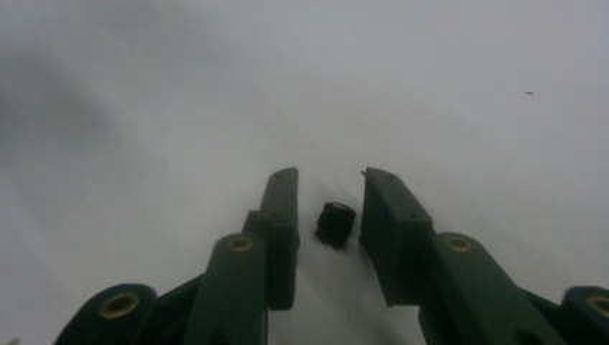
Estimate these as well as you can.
Operator: Is pixel column 59, row 26 in front of the small black knob at column 338, row 222, as seen from the camera? Return a boolean.
Robot: False
Operator: Does the camera see pixel column 292, row 85 from a shorter distance than pixel column 559, row 260? Return a boolean.
Robot: False
Operator: What distance is pixel column 312, row 167 from the camera at? [cm]
Robot: Pixel column 312, row 167 sits about 12.4 centimeters away.
Operator: Quick one: depth of pixel column 477, row 186? [cm]
Robot: I'd say 11.8 centimeters.
Operator: How far from the camera would you say pixel column 322, row 122 is? [cm]
Robot: 13.5 centimeters from the camera.
